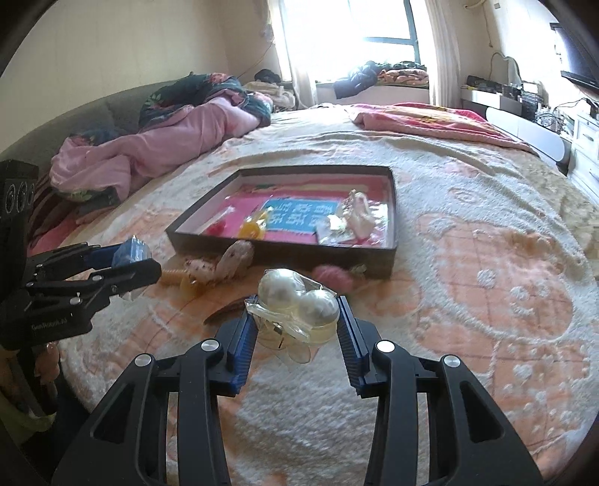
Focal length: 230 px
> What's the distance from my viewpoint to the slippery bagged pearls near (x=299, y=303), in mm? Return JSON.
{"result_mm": 101}
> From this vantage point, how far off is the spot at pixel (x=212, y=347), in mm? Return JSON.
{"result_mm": 75}
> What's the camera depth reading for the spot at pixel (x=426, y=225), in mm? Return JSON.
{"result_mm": 272}
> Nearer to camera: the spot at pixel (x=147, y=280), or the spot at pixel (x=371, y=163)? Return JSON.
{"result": "spot at pixel (x=147, y=280)"}
